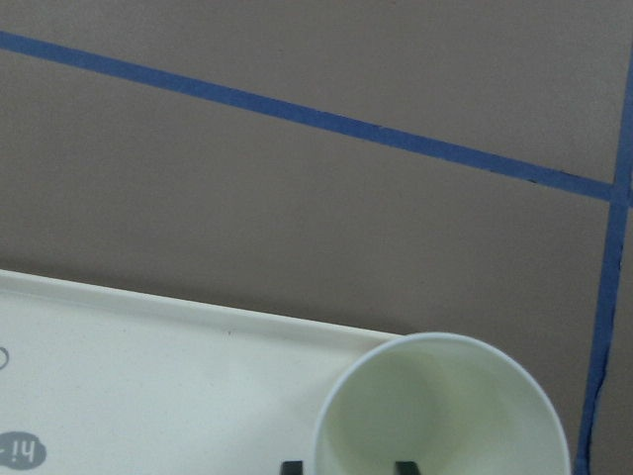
Q: how far away is the point at <398, 304> from the cup @ <440, 417>
I need it in mm. Roughly is fine.
A: 54
Q: how far away is the point at <88, 53> from the point at <107, 79>
I need it in mm. Roughly is fine.
A: 19
Q: how far away is the point at <461, 126> from the point at <154, 78>
I need it in mm. Roughly is fine.
A: 165
Q: how far away is the point at <305, 162> from the point at <69, 319>
I need it in mm. Roughly is fine.
A: 137
Q: the camera and the point at <398, 304> less than 100 mm apart? Answer yes or no.
A: No
Q: how far away is the cup @ <440, 417> from the camera in this shot
I need it in mm. Roughly is fine.
A: 207
Q: What's the depth to the point at <461, 126>? I need it in mm. Roughly is fine.
A: 246
Q: How far is the point at <107, 79> from me, looking through this camera? I need it in mm. Roughly is fine.
A: 244
